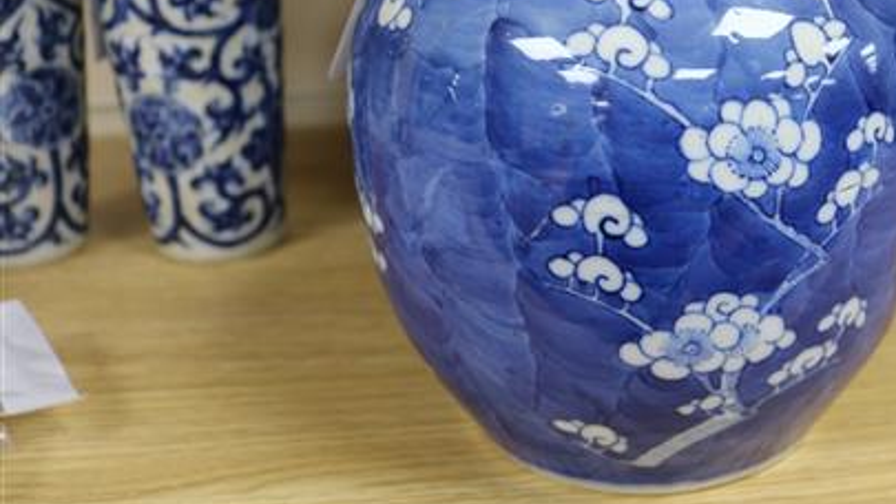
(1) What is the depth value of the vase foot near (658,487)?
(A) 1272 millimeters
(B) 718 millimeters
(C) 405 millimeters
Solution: (B)
